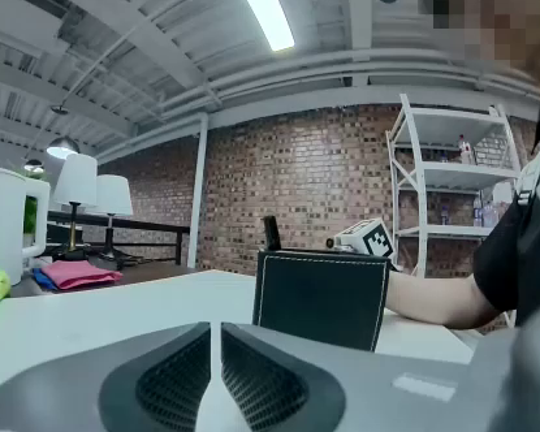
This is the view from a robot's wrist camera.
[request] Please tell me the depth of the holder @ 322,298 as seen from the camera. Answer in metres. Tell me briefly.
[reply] I'd estimate 0.12 m.
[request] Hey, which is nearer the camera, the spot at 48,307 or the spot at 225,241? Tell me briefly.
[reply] Going with the spot at 48,307.
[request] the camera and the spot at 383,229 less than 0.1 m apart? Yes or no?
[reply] no
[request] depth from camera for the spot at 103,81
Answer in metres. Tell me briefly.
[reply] The spot at 103,81 sits about 1.75 m away.
